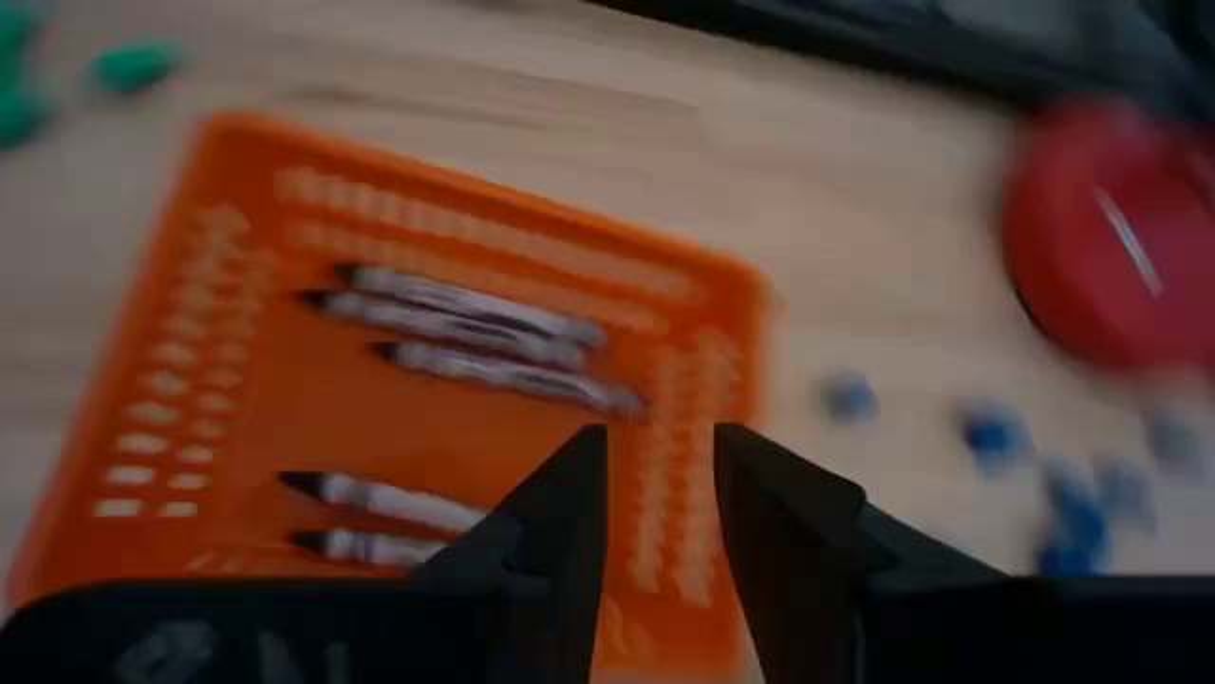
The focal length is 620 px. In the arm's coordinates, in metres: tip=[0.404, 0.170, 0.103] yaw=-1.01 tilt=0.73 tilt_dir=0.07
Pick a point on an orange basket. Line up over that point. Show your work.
Orange basket: pixel (242, 392)
Going straight down, the gripper lands at: (524, 485)
Offset right in the image ≈ -0.084 m
Offset up in the image ≈ 0.024 m
Image right, in the arm's axes = (cos(yaw), sin(yaw)) = (cos(-1.01), sin(-1.01)) = (0.532, -0.847)
Image up, in the arm's axes = (-sin(yaw), cos(yaw)) = (0.847, 0.532)
Move = offset right · image right + offset up · image up = -0.084 · (0.532, -0.847) + 0.024 · (0.847, 0.532) = (-0.024, 0.084) m
New position = tip + move = (0.404, 0.170) + (-0.024, 0.084) = (0.380, 0.254) m
Length of the move = √((-0.024)² + 0.084²) = 0.087 m
Lined up before moving (within 0.02 m)? 0.087 ≥ 0.02, so no
